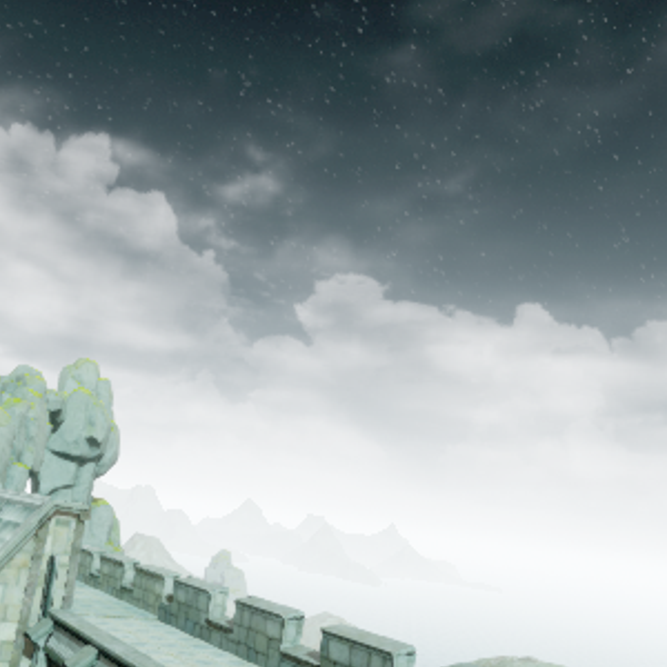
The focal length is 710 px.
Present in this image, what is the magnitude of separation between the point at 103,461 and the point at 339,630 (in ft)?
141

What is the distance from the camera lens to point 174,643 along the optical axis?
18660 mm

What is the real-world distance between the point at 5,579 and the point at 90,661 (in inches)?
194

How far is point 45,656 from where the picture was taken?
1927 centimetres

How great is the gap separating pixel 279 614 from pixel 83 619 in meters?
6.26

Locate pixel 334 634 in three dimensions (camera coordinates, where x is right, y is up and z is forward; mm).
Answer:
(-85, -7031, 15865)

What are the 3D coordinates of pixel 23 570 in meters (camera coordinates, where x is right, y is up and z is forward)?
(-9.56, -7.56, 19.98)

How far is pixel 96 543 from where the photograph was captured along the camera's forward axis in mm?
55647

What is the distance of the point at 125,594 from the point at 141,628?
4.64 meters

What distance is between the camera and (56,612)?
64.1 feet

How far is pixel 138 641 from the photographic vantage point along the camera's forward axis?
18106 mm

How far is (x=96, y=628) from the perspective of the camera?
59.8 feet

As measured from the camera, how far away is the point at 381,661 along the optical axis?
14.7m

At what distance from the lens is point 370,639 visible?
15.4 metres

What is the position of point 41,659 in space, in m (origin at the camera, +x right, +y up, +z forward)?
(-8.68, -9.94, 19.17)

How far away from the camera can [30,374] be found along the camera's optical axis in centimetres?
4832
